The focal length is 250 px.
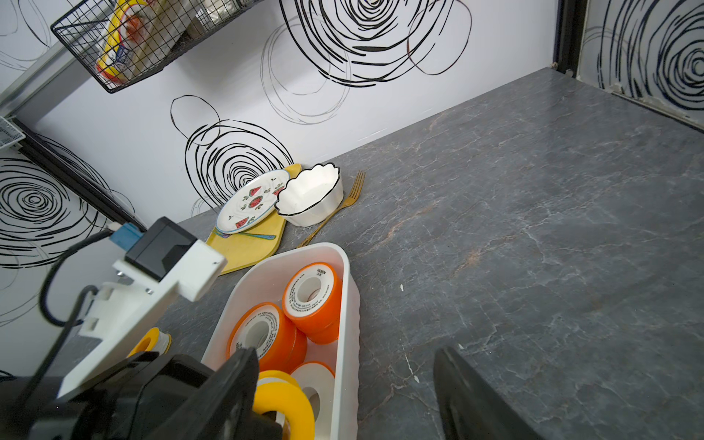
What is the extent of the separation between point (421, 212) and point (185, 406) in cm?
33.4

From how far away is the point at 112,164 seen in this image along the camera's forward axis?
0.702 meters

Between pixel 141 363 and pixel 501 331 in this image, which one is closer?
pixel 141 363

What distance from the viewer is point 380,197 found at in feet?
1.383

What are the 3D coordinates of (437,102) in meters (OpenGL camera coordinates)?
(0.206, 0.243, -0.547)

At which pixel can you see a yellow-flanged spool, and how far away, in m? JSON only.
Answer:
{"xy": [283, 409], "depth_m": 0.159}

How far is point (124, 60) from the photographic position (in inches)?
14.42

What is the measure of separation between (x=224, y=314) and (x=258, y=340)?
5.5cm

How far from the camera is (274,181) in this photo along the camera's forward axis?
63.7 centimetres

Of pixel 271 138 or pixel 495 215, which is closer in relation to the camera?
pixel 495 215

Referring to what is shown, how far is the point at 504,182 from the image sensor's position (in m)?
0.328

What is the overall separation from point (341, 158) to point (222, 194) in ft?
1.281

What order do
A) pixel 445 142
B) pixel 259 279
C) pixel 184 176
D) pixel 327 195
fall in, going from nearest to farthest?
pixel 259 279
pixel 327 195
pixel 445 142
pixel 184 176

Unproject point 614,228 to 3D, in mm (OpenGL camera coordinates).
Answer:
(258, -8, -234)

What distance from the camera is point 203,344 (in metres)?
0.369

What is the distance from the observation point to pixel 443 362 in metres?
0.088

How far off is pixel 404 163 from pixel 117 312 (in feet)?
1.395

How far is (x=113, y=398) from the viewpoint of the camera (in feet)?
0.381
